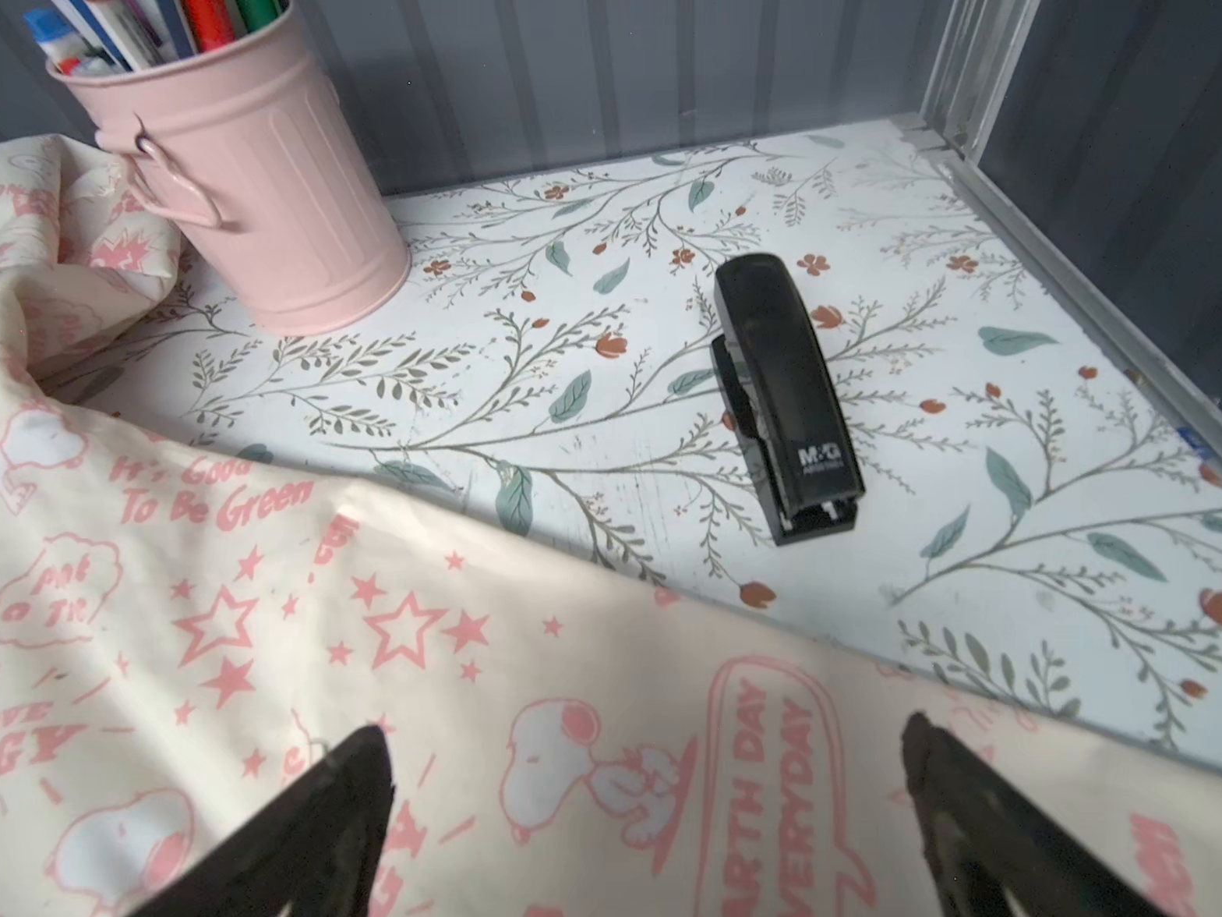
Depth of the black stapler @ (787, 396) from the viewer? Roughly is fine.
About 19 centimetres.
